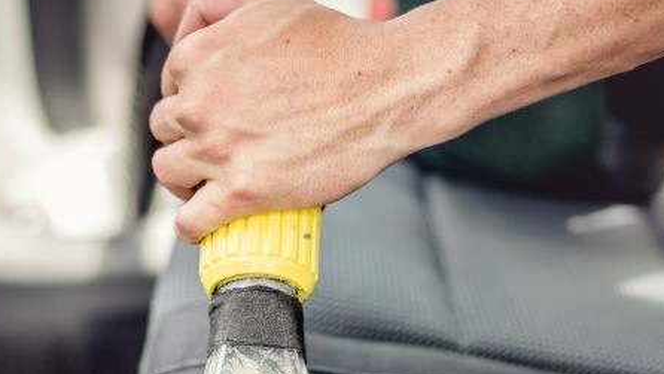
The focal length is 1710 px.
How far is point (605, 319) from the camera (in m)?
0.915
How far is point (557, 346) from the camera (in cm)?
88.3
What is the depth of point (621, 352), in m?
0.888
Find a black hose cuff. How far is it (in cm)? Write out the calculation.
Position in the image: (256, 319)
Edges: (210, 312), (301, 325)
Size in the image = √((301 - 210)² + (325 - 312)²) = 92 px
Actual size ≈ 3.9 cm
Depth = focal length · actual size / size in the image = 1710 · 3.9 / 92 = 72.5 cm
